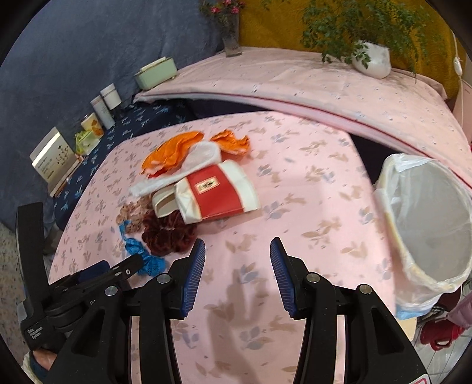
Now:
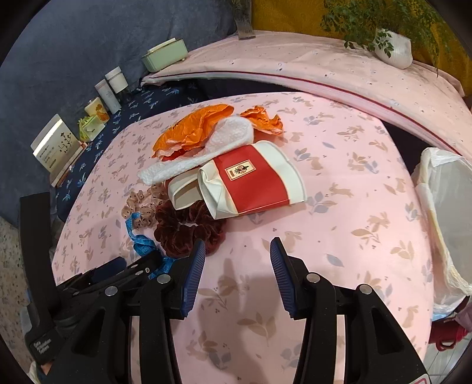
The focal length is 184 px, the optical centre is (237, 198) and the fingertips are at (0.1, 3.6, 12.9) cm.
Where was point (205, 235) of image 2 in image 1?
[179, 236]
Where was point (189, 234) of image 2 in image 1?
[167, 236]
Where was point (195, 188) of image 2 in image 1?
[174, 200]
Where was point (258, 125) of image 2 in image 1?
[225, 147]
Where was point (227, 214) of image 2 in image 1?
[193, 219]
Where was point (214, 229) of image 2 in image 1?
[186, 232]
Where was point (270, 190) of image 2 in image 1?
[228, 200]
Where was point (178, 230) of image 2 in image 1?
[159, 233]
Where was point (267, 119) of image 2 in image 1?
[235, 141]
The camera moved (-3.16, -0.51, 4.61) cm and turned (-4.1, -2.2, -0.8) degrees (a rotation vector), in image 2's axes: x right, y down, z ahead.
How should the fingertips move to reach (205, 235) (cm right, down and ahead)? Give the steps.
Same point in image 1: (179, 236)
Lens distortion: too large to triangulate
Depth ≈ 17.1 cm
Right of the camera = (x - centre x) × depth / focal length = (205 - 237) × 17.1 / 184 = -3.0 cm
Down from the camera = (y - centre y) × depth / focal length = (235 - 198) × 17.1 / 184 = 3.4 cm
From the fingertips = (right, down, depth) - fingertips = (-3.0, 3.4, 17.1) - (0.1, 3.6, 12.9) = (-3.1, -0.2, 4.2) cm
Between the fingers? no
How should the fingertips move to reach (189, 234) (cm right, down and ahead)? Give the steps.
Same point in image 1: (167, 236)
Lens distortion: too large to triangulate
Depth ≈ 17.2 cm
Right of the camera ≈ -4.7 cm
Down from the camera ≈ 3.5 cm
From the fingertips = (right, down, depth) - fingertips = (-4.7, 3.5, 17.2) - (0.1, 3.6, 12.9) = (-4.8, -0.1, 4.3) cm
Between the fingers? no
